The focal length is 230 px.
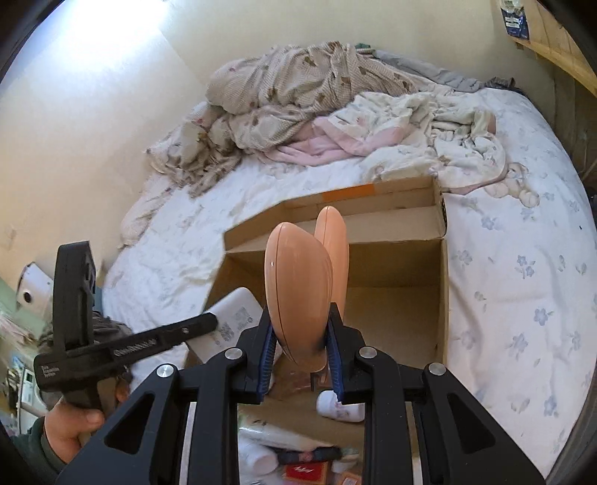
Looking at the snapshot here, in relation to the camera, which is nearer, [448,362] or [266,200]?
[448,362]

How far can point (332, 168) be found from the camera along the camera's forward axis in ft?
1.664

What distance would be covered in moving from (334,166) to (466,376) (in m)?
0.487

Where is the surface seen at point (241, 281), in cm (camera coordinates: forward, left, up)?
(34.2, 8.9, -5.0)

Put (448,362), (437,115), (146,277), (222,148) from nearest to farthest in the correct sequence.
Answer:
(448,362) → (437,115) → (146,277) → (222,148)

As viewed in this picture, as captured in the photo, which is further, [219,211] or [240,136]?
[240,136]

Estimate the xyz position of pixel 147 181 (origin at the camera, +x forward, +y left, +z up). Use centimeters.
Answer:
(126.6, 103.4, 45.9)

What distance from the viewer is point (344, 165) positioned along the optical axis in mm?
496

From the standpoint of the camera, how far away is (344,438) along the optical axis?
15.5 cm

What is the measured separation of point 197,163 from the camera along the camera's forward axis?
97.2cm

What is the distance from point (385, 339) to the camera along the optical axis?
0.244 metres

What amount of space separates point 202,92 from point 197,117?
34.85 inches

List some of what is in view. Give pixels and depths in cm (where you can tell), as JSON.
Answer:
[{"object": "power bank", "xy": [231, 317], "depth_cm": 21.4}, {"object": "white bottle", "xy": [341, 407]}]

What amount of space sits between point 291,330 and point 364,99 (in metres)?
0.605

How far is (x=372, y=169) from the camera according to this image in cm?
37.0

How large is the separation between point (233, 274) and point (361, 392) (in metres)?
0.292

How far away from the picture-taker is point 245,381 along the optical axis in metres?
0.066

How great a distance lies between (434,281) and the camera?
0.770 ft
